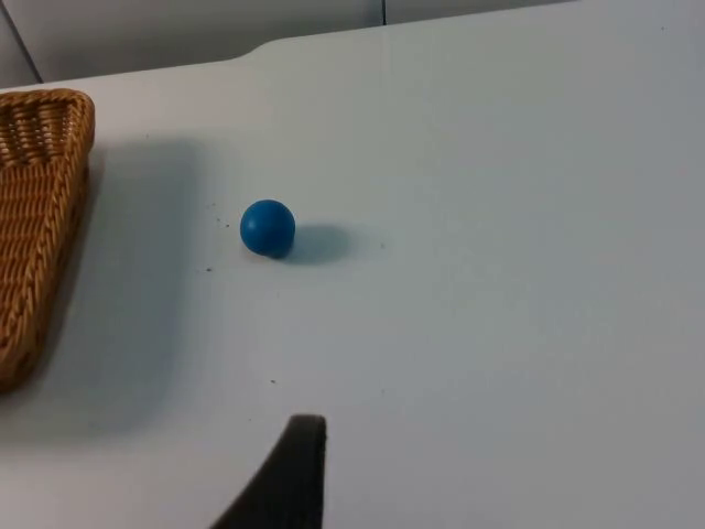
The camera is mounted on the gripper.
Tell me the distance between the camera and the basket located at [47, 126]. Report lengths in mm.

582 mm

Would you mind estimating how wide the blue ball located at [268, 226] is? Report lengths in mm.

40 mm

